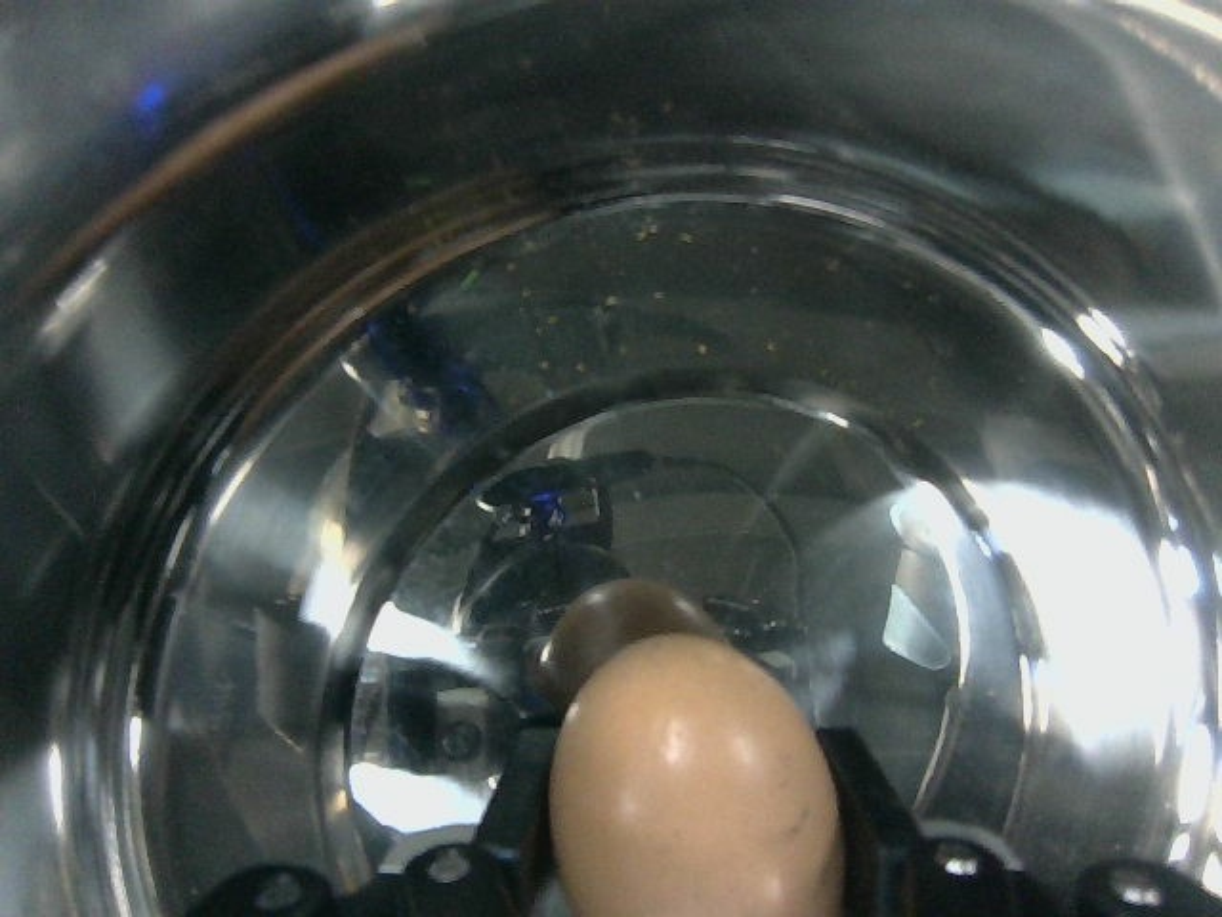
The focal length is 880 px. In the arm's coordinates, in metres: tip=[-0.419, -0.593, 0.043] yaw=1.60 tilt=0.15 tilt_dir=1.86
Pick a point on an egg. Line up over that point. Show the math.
Egg: pixel (694, 793)
Going straight down, the gripper lands at: (684, 778)
Offset right in the picture ≈ -0.004 m
Offset up in the picture ≈ 0.008 m
Picture right, in the arm's axes = (cos(yaw), sin(yaw)) = (cos(1.60), sin(1.60)) = (-0.029, 1.000)
Picture up, in the arm's axes = (-sin(yaw), cos(yaw)) = (-1.000, -0.029)
Move = offset right · picture right + offset up · picture up = -0.004 · (-0.029, 1.000) + 0.008 · (-1.000, -0.029) = (-0.008, -0.004) m
Goal = tip + move = (-0.419, -0.593) + (-0.008, -0.004) = (-0.427, -0.597) m
Length of the move = √((-0.008)² + (-0.004)²) = 0.009 m
Lined up before moving (within 0.02 m)? 0.009 < 0.02, so yes
